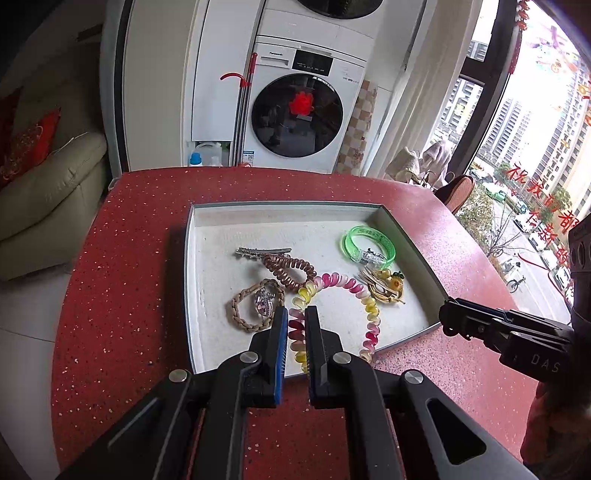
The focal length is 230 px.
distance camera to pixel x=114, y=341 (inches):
6.1
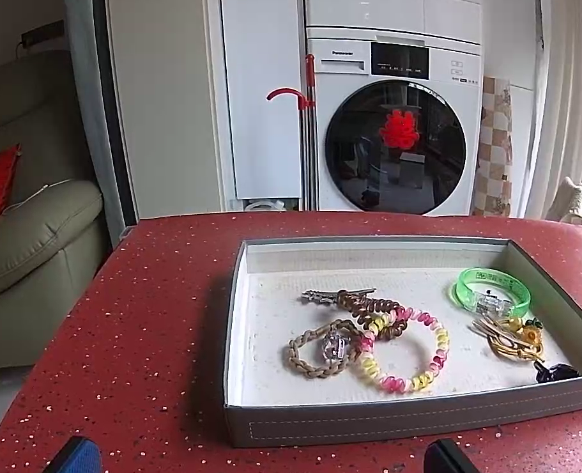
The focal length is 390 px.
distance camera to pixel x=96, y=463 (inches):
3.5
